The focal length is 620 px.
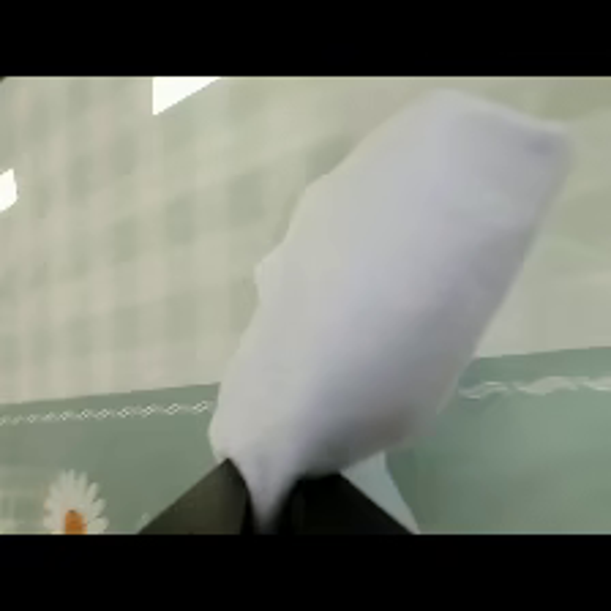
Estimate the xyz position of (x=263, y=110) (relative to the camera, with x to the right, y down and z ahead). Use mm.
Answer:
(-2, -167, 455)

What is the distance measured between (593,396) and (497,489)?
75 mm

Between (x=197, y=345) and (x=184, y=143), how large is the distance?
168 mm

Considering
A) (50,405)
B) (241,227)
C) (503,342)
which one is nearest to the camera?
(503,342)

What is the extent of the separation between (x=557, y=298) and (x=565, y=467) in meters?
0.09

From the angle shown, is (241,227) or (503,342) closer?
(503,342)

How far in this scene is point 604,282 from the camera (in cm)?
31.2

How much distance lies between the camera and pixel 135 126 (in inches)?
22.22

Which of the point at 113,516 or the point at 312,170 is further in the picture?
the point at 113,516

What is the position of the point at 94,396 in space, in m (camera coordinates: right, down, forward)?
(-0.173, 0.058, 0.630)

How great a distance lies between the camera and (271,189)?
1.500 ft

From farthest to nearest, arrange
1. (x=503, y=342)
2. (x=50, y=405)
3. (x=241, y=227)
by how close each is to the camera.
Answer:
(x=50, y=405) > (x=241, y=227) > (x=503, y=342)

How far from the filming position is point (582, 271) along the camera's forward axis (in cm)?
31.8

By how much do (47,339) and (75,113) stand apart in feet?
0.79

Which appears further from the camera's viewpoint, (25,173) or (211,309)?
(25,173)

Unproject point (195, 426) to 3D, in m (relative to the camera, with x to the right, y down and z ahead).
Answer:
(-0.059, 0.074, 0.525)

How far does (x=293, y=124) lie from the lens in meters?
0.44

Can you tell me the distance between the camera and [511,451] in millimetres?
349

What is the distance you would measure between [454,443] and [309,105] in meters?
0.24

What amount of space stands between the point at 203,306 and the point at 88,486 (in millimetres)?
251

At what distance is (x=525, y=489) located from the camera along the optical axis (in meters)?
0.34

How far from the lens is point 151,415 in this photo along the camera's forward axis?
0.57 metres

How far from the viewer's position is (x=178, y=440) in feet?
1.77
